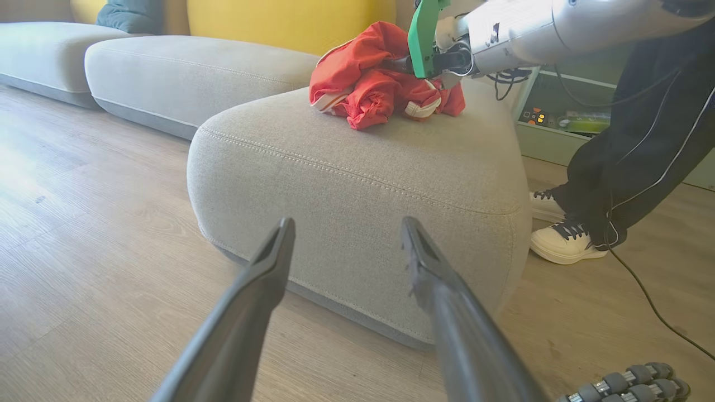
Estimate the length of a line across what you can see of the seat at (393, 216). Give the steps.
True size ~ 55.8 cm
Edges: (199, 226), (530, 210)
Size in the image = sqrt((530 - 199)**2 + (226 - 210)**2) = 331 px
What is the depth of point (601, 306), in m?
0.66
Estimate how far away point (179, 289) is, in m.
0.57
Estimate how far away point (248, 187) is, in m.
0.43
